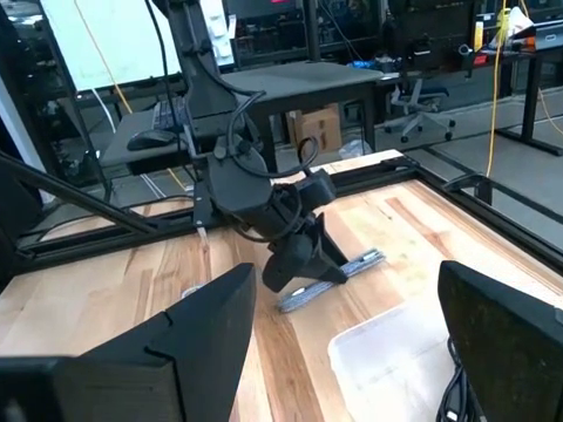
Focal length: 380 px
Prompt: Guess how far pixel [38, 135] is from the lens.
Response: 11.0 feet

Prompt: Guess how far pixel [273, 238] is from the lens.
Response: 1.4 feet

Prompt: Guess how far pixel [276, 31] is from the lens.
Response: 11.0 feet

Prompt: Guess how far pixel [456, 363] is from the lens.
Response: 1.1 feet

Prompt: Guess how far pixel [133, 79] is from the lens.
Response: 9.0 feet

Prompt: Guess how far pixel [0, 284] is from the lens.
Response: 2.1 feet

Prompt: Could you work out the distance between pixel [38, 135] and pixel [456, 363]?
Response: 12.5 feet

